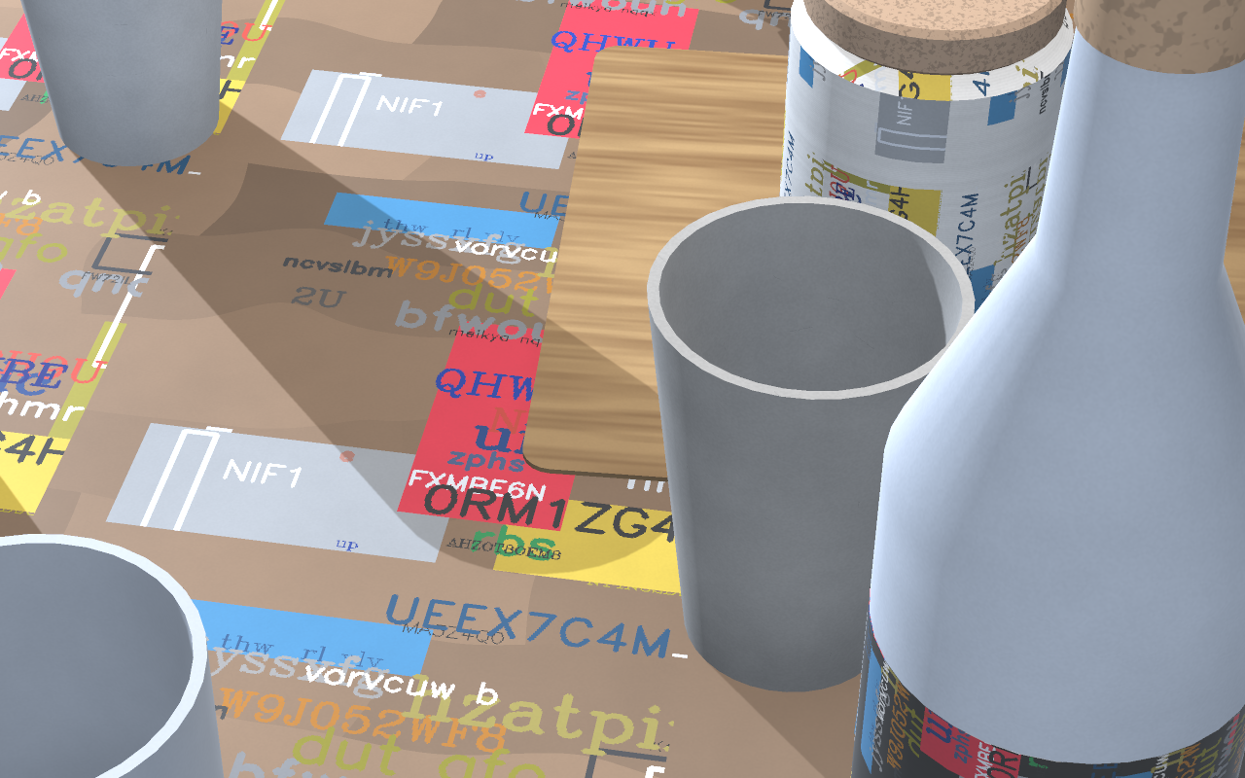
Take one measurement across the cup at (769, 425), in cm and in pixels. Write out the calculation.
True size ≈ 12.7 cm
Edges: (698, 653), (841, 199)
Apparent size = √((841 − 698)² + (653 − 199)²) = 476 px
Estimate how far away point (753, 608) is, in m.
0.68
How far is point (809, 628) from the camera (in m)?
0.68
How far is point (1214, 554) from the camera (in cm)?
46.0
